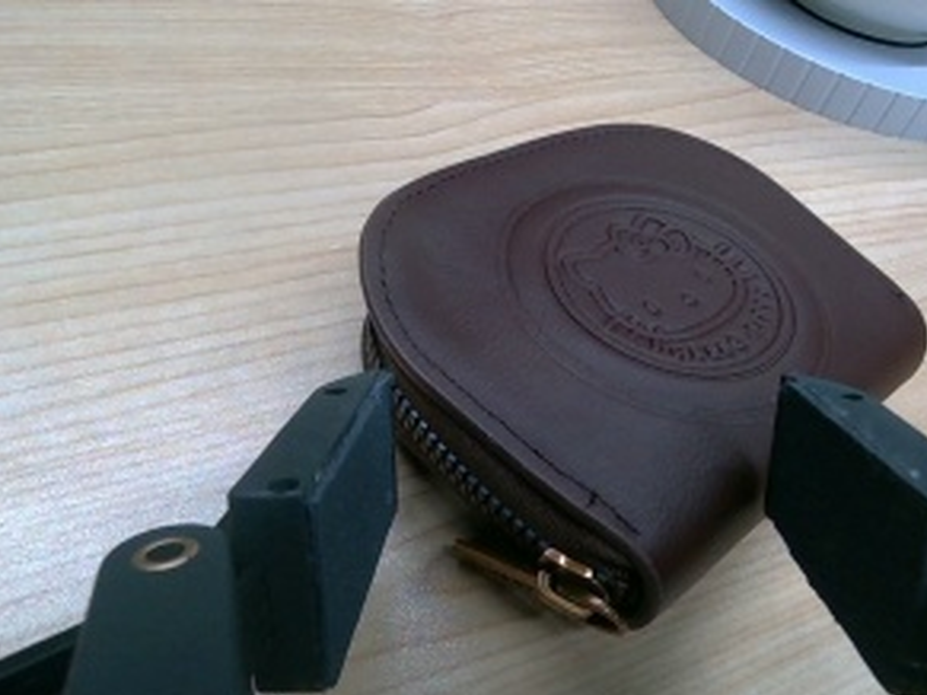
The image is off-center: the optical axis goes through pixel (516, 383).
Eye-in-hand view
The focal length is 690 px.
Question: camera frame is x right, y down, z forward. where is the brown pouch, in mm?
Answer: (17, -19, 128)

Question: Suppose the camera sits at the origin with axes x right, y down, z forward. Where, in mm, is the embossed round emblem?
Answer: (28, -19, 131)

